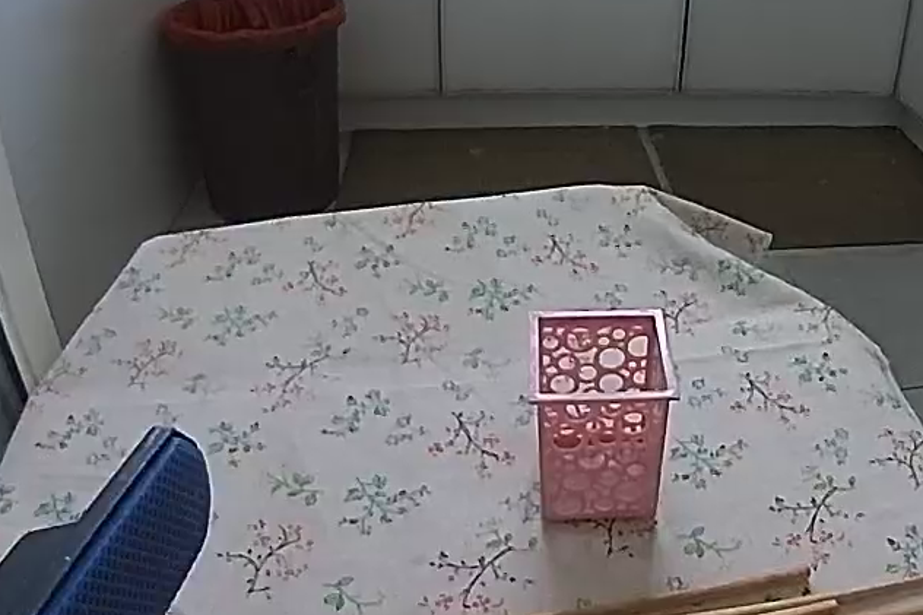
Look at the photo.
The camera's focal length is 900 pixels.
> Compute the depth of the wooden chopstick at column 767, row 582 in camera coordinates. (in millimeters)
That's 448 millimeters.
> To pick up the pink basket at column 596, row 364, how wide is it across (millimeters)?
It's about 66 millimeters across.
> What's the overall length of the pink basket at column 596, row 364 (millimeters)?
I make the pink basket at column 596, row 364 about 119 millimeters.
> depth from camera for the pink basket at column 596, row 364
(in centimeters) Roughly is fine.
About 51 centimeters.
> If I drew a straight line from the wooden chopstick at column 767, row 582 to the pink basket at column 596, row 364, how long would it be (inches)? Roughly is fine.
~6 inches
